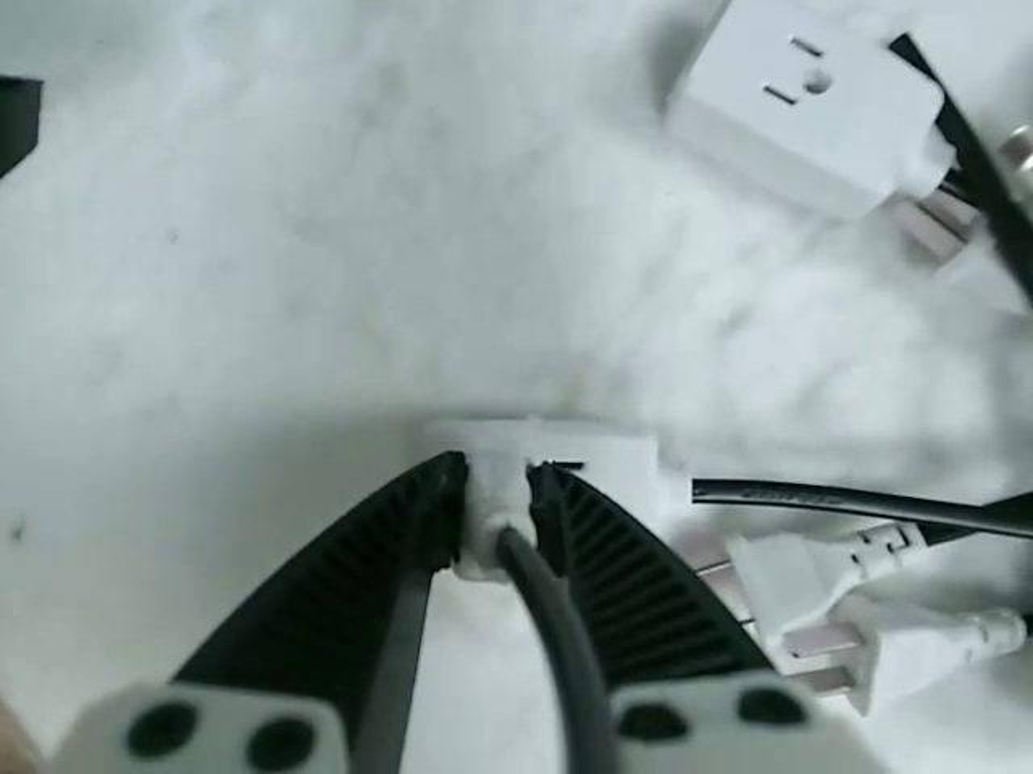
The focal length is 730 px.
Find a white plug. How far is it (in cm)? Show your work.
Location: (798, 104)
Endpoints: (697, 50), (941, 179)
Size in pixels = √((941 − 697)² + (179 − 50)²) = 276 px
Real size ≈ 5.5 cm
Distance from the camera = focal length × real size / size in pixels = 730 × 5.5 / 276 = 14.5 cm
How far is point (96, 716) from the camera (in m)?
0.072
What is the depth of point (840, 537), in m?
0.155
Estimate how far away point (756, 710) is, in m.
0.075
